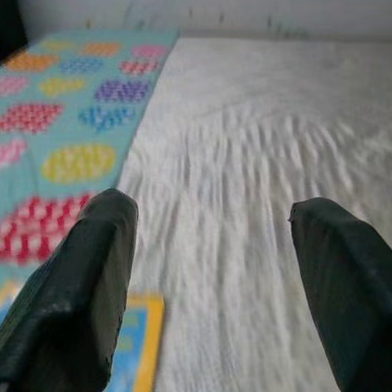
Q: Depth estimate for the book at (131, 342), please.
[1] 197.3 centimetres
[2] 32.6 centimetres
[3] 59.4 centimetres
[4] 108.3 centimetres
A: 2
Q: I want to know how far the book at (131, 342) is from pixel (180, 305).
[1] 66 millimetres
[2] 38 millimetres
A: 1
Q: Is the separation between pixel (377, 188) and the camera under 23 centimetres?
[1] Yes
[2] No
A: 2
